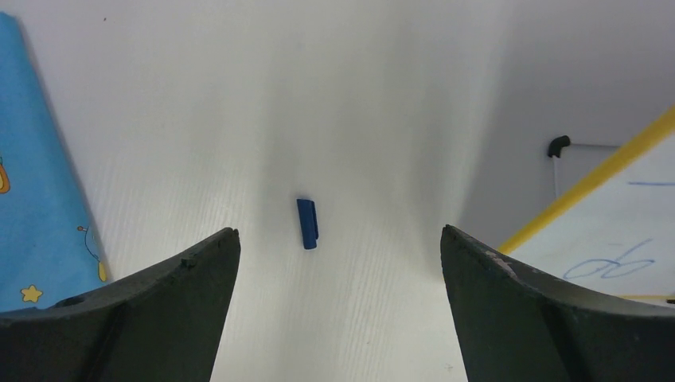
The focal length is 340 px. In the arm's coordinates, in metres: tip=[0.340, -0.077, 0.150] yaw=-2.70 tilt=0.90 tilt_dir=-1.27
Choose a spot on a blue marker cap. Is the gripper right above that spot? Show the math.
Blue marker cap: pixel (306, 204)
Where the gripper would land: (311, 216)
Offset right in the picture ≈ -0.004 m
Offset up in the picture ≈ 0.010 m
Picture right, in the arm's axes = (cos(yaw), sin(yaw)) = (cos(-2.70), sin(-2.70)) = (-0.904, -0.427)
Picture up, in the arm's axes = (-sin(yaw), cos(yaw)) = (0.427, -0.904)
Move = offset right * picture right + offset up * picture up = -0.004 * (-0.904, -0.427) + 0.010 * (0.427, -0.904) = (0.008, -0.007) m
Goal = tip + move = (0.340, -0.077) + (0.008, -0.007) = (0.348, -0.084) m
Distance to move = sqrt(0.008^2 + (-0.007)^2) = 0.011 m
Lined up (within 0.02 m)? 0.011 < 0.02, so yes
